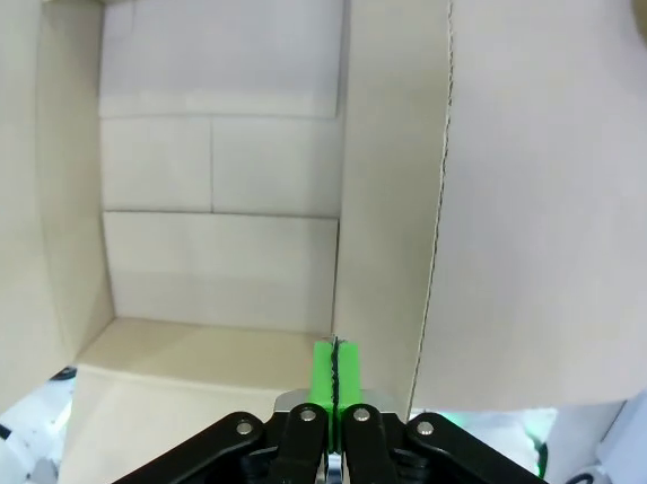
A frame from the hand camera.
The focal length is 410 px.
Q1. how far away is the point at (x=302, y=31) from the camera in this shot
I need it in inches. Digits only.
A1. 13.2

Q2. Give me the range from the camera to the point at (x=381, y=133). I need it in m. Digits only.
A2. 0.255

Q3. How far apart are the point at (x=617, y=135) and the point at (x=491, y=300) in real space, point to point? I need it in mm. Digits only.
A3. 227

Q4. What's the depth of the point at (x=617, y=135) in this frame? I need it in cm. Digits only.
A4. 34.5

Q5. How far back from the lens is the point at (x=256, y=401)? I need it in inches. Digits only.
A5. 12.8

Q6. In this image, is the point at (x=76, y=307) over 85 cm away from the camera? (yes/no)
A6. no

